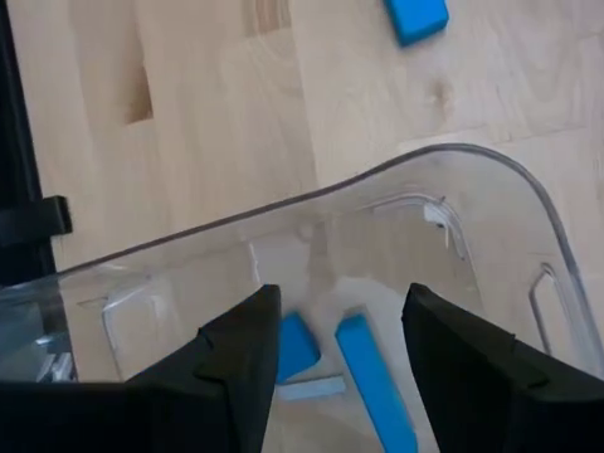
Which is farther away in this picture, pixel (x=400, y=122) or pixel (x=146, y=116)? pixel (x=146, y=116)
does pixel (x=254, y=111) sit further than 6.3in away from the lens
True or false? true
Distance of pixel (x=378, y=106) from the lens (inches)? roughly 8.8in
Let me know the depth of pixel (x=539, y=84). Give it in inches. roughly 8.1in
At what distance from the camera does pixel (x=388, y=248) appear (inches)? roughly 8.9in
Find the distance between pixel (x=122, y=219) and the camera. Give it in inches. roughly 10.4in
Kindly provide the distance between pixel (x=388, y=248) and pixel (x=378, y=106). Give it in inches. roughly 3.1in
